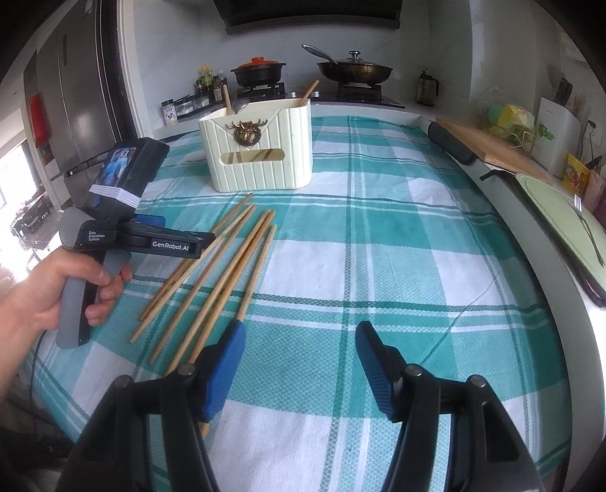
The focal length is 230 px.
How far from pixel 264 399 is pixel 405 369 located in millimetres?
111

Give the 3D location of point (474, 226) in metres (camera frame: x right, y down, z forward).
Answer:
(0.243, -0.050, 0.255)

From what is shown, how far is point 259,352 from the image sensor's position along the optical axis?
16.8 centimetres

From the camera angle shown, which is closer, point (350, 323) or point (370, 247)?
point (350, 323)

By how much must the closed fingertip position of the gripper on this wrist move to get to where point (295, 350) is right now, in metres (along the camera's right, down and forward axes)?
(-0.004, 0.031, 0.040)

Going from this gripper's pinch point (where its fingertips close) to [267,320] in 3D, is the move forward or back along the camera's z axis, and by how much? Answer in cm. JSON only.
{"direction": "forward", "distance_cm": 5.9}

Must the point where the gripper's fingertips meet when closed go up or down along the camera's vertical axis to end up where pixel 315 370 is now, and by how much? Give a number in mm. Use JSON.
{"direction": "down", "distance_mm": 43}

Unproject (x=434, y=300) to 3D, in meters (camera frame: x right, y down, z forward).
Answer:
(0.125, 0.036, 0.187)

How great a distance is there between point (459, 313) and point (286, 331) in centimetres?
15.8

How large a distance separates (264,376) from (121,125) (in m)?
1.078

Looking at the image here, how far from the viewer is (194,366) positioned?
72mm

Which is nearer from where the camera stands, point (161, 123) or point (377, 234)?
point (377, 234)

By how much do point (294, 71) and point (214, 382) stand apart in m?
1.371

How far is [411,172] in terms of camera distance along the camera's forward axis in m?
0.362

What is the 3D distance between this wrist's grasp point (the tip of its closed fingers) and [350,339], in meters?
0.063

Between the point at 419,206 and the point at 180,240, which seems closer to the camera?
the point at 180,240

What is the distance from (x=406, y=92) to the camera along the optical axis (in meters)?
0.894

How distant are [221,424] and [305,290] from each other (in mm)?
134

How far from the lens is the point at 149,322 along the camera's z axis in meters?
0.186

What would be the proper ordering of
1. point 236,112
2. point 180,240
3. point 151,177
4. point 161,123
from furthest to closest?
point 161,123, point 236,112, point 180,240, point 151,177

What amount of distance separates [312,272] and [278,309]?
51mm

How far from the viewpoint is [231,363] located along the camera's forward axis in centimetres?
8.8

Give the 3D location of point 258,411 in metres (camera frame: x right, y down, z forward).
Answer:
(-0.028, 0.103, 0.135)

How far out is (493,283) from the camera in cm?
18.9

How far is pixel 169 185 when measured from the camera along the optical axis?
396mm

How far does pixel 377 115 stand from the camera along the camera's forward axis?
609mm

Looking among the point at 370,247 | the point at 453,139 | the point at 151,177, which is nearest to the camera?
the point at 151,177
